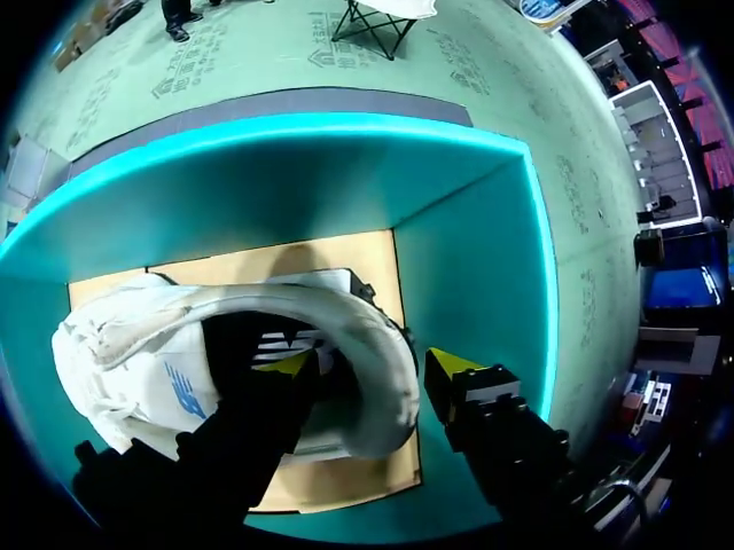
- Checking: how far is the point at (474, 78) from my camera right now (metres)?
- Somewhere near 1.364 m.
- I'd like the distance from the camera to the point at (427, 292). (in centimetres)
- About 15.0 cm.
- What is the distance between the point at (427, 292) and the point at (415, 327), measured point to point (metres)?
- 0.035 m
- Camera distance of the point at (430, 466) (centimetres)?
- The camera is 16.9 cm from the point at (430, 466).
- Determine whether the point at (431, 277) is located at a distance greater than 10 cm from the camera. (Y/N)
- Y
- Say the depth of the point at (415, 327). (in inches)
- Looks like 6.7 in.
